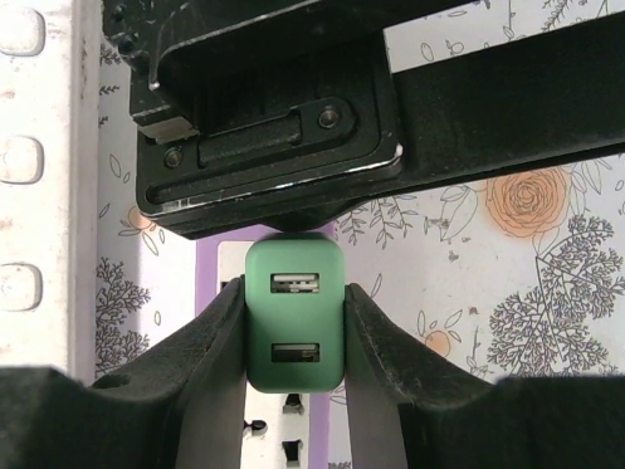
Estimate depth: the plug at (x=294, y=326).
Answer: 0.126 meters
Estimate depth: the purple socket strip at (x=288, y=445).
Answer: 0.177 meters
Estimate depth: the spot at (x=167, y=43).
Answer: 0.076 meters
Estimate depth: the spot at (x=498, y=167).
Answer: 0.079 meters
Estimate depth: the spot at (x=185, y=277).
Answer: 0.199 meters
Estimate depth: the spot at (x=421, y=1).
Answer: 0.070 meters
